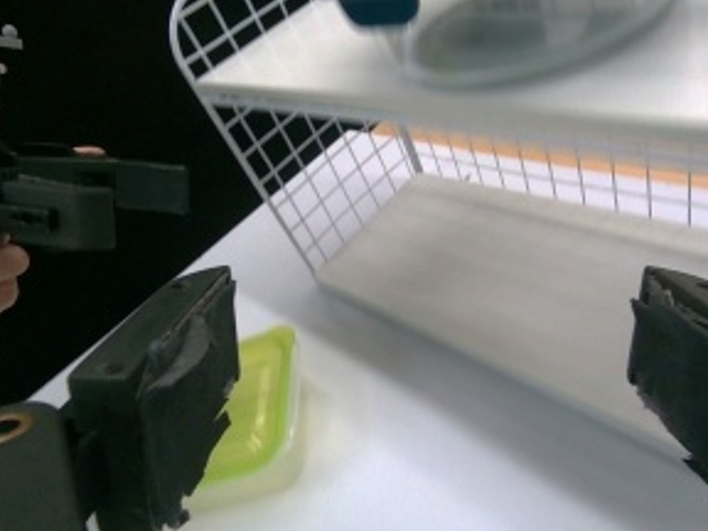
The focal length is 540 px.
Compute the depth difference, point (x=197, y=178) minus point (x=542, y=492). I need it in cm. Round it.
Compared with point (x=542, y=492), point (x=197, y=178) is farther from the lens by 101 centimetres.

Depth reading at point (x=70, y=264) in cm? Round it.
Point (x=70, y=264) appears at a camera distance of 118 centimetres.

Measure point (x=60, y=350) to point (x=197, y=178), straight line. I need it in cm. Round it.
The direct distance between point (x=60, y=350) and point (x=197, y=178) works out to 49 centimetres.

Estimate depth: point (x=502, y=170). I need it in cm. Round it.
The camera is separated from point (x=502, y=170) by 48 centimetres.

